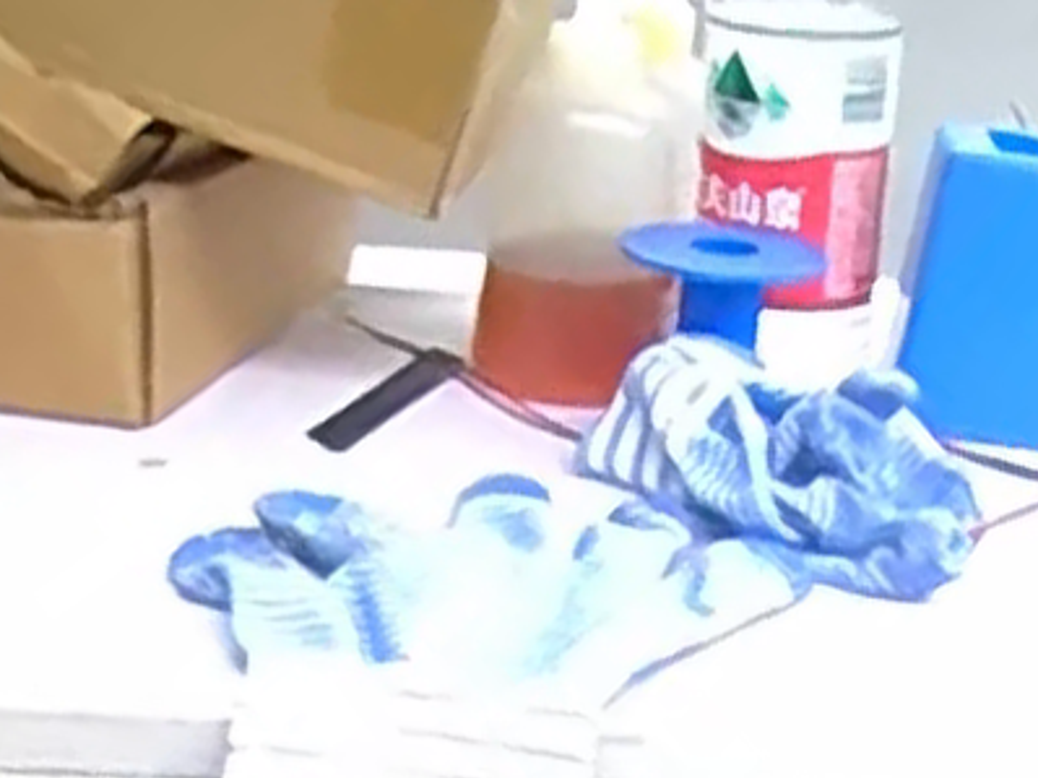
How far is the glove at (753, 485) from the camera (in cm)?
50.7
